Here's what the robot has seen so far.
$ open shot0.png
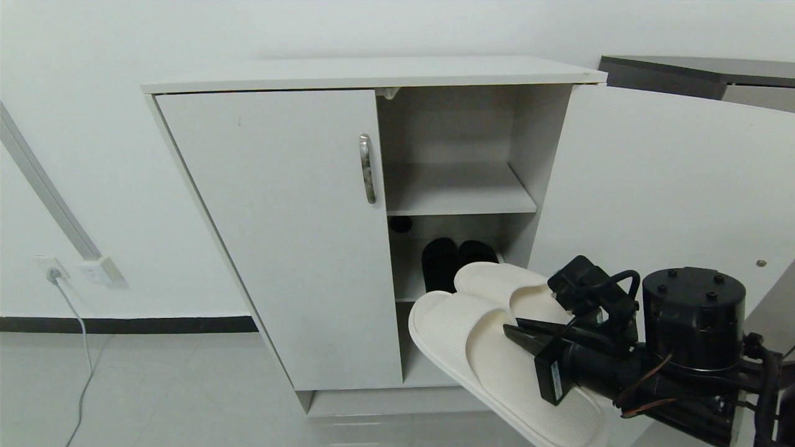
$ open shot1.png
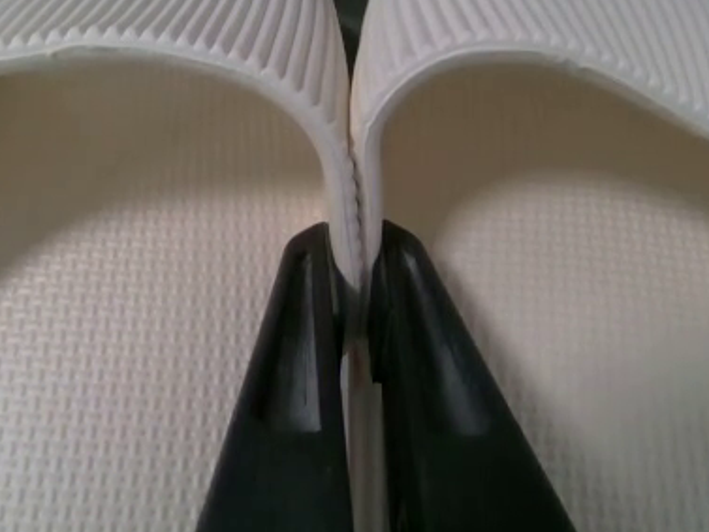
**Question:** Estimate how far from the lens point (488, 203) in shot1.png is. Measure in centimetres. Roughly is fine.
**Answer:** About 21 cm.

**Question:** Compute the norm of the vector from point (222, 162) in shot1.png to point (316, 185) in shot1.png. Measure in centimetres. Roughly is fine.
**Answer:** About 4 cm.

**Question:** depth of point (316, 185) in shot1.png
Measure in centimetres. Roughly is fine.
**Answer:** About 21 cm.

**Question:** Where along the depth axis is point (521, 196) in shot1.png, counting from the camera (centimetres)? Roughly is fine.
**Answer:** About 21 cm.

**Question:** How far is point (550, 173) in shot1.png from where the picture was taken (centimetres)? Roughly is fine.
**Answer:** About 21 cm.

